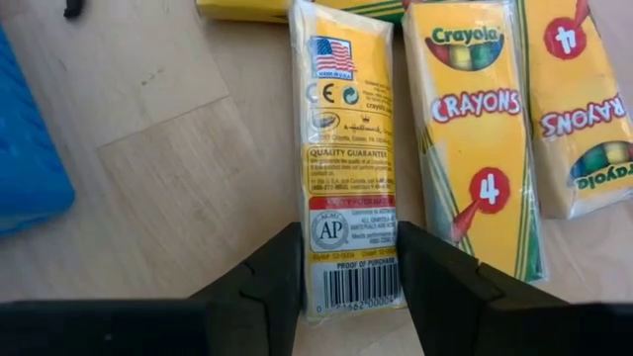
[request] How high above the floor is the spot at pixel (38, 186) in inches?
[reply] 0.6 inches
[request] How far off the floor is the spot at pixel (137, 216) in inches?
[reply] 0.0 inches
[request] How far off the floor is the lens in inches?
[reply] 4.3 inches
